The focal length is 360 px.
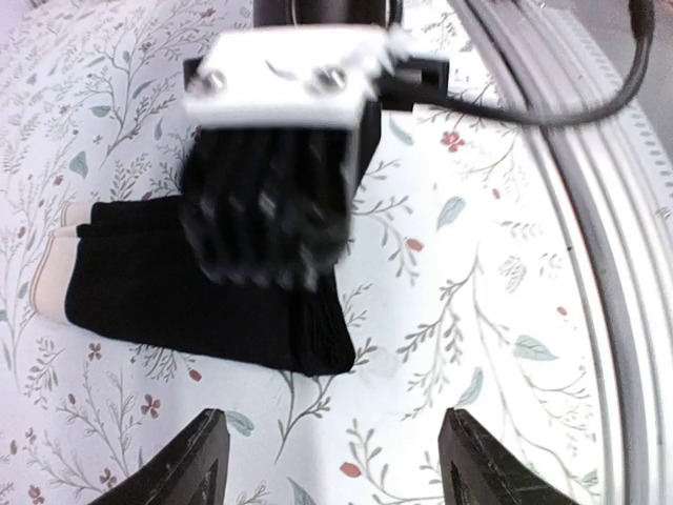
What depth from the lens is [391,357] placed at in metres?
0.187

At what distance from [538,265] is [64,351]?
318 mm

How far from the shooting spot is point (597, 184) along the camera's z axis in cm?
22.2

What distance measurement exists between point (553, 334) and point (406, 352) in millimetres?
94

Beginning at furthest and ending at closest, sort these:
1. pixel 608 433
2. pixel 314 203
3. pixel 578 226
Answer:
pixel 578 226 > pixel 608 433 > pixel 314 203

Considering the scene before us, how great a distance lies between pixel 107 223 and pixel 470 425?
23.4 centimetres

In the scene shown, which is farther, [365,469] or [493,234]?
[493,234]

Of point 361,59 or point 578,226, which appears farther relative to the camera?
point 578,226

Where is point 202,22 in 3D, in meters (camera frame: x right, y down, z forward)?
(-0.137, -0.234, 0.307)

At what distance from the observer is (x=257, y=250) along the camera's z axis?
65mm

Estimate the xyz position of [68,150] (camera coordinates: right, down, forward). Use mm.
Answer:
(-236, -86, 253)

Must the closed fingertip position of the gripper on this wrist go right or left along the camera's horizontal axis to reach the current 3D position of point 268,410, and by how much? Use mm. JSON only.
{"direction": "left", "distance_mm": 35}

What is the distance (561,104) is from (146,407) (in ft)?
1.260

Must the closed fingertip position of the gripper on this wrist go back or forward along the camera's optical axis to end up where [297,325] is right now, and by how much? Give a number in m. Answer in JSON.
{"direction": "forward", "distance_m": 0.091}

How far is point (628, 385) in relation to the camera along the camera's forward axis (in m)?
0.170

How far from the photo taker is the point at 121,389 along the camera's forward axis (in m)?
0.182

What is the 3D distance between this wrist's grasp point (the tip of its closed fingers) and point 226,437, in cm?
3.3

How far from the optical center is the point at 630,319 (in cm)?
18.4

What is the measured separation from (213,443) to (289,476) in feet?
0.354

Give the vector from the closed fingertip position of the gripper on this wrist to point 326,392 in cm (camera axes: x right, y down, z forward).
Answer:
(-0.4, 2.6, 8.7)

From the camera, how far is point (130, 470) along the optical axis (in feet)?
0.535

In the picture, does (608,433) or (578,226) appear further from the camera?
(578,226)

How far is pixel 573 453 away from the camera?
0.515ft

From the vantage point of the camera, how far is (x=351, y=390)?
181mm

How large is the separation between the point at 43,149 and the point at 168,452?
336mm

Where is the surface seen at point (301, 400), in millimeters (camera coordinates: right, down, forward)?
(-17, 82, 180)

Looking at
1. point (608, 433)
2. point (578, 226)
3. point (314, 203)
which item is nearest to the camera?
point (314, 203)
